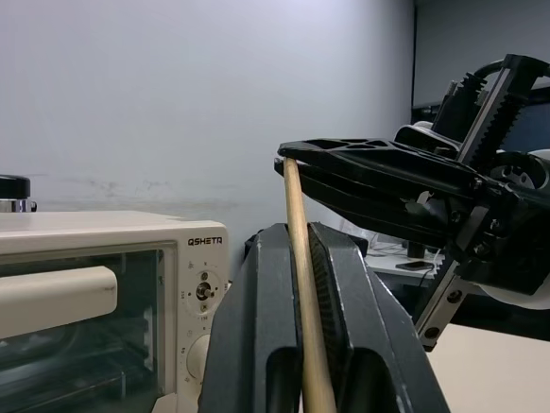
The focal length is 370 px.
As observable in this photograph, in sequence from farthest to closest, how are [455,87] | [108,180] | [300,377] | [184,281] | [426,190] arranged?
[108,180], [184,281], [455,87], [426,190], [300,377]

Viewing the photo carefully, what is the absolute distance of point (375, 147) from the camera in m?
0.13

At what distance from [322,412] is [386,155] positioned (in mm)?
89

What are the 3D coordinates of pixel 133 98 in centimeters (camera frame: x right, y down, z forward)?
(-31.7, -24.2, 83.4)

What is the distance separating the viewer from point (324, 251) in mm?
77

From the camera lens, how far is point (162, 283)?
1.031 feet

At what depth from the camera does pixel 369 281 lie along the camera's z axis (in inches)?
2.74

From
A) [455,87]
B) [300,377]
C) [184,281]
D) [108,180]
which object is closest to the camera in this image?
[300,377]

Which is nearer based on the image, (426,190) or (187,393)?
(426,190)

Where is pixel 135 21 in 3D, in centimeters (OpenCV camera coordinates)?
(-31.2, -41.6, 83.2)

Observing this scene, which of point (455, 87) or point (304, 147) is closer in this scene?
point (304, 147)

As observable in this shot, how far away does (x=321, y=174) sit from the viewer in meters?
0.14

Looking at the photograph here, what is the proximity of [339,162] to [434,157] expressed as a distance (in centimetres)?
3.9

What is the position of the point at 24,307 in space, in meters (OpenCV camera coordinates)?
(-0.140, 0.057, 0.204)

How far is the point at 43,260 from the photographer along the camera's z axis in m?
0.24

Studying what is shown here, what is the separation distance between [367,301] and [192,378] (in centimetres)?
31.2

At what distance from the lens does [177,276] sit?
320mm

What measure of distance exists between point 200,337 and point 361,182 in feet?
0.87

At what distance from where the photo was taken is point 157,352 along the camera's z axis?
31.7cm

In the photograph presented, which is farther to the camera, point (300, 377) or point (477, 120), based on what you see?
point (477, 120)

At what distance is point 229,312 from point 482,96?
15.6 centimetres

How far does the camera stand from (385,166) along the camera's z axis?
0.13m

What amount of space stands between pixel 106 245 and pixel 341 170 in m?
0.21
